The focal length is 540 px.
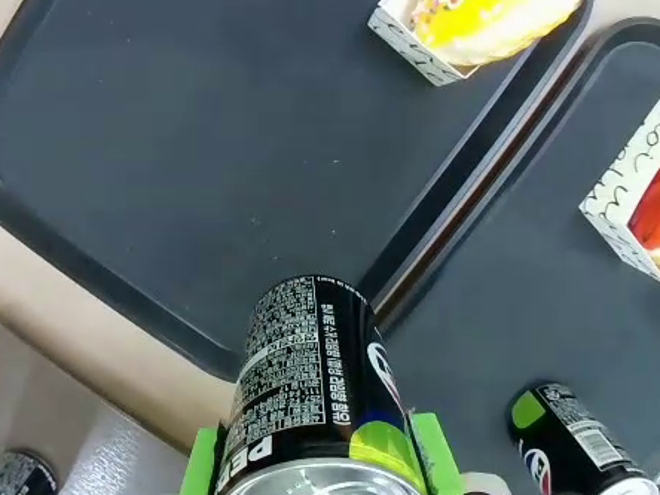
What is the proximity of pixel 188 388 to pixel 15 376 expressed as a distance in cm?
12.2

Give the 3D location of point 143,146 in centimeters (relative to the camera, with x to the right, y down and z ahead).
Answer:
(-10.3, -5.8, 28.3)

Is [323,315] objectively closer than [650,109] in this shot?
Yes

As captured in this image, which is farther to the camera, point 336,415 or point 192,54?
point 192,54

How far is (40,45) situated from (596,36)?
1.059 feet

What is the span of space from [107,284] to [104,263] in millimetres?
12

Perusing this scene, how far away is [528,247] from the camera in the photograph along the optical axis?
0.307 meters

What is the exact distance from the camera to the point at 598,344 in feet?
1.067

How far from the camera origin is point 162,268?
0.300m

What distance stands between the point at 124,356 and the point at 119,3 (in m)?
0.210

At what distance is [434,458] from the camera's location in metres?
0.123

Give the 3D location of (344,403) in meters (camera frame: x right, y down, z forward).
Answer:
(0.004, 0.037, 0.124)

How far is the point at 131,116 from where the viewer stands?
279 millimetres

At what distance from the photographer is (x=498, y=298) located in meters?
0.314

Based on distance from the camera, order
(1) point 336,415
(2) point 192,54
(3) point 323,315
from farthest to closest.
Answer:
(2) point 192,54
(3) point 323,315
(1) point 336,415

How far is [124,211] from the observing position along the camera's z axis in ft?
0.954

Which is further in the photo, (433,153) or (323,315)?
(433,153)

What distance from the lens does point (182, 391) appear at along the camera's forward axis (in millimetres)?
318

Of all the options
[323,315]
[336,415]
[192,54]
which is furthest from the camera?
[192,54]

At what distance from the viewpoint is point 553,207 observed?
30.3 centimetres

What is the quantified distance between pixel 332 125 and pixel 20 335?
23.5 cm

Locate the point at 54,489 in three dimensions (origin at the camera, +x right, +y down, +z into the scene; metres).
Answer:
(-0.196, 0.169, 0.319)

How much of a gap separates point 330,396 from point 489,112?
21.7 centimetres
